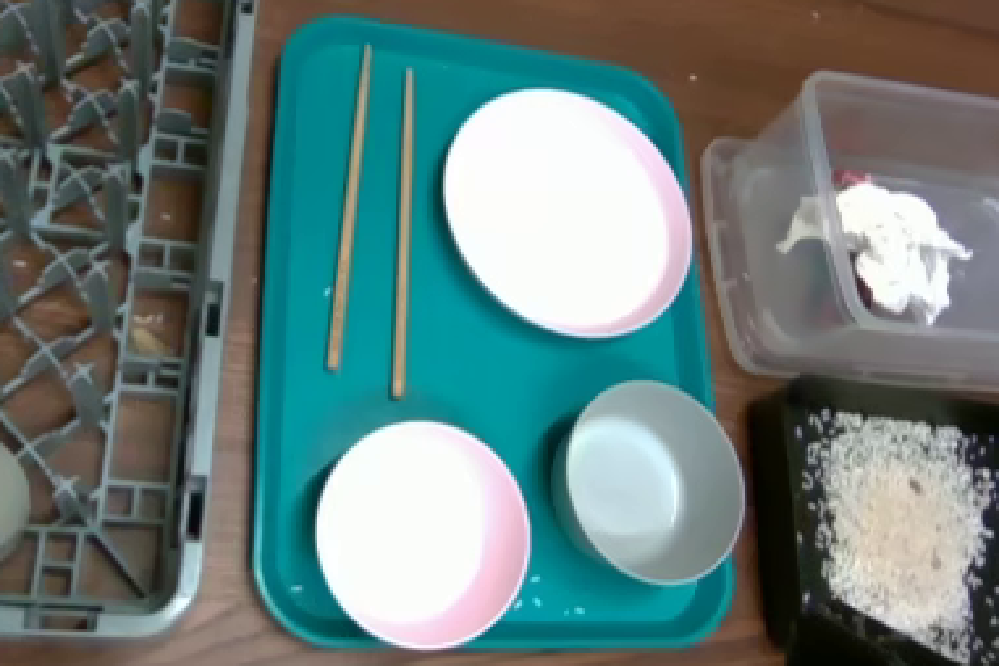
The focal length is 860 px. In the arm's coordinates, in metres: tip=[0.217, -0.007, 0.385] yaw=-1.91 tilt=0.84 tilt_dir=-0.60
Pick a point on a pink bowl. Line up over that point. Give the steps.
Pink bowl: pixel (423, 525)
Going straight down, the gripper lands at: (171, 634)
Gap right in the picture ≈ 0.132 m
Gap up in the picture ≈ 0.059 m
Picture right, in the arm's axes = (cos(yaw), sin(yaw)) = (cos(-1.91), sin(-1.91)) = (-0.333, -0.943)
Picture up, in the arm's axes = (-sin(yaw), cos(yaw)) = (0.943, -0.333)
Move = gap right × picture right + gap up × picture up = 0.132 × (-0.333, -0.943) + 0.059 × (0.943, -0.333) = (0.012, -0.144) m
Goal = tip + move = (0.217, -0.007) + (0.012, -0.144) = (0.229, -0.151) m
Distance to move = √(0.012² + (-0.144)²) = 0.144 m
Lined up before the move (within 0.02 m)? 0.144 ≥ 0.02, so no
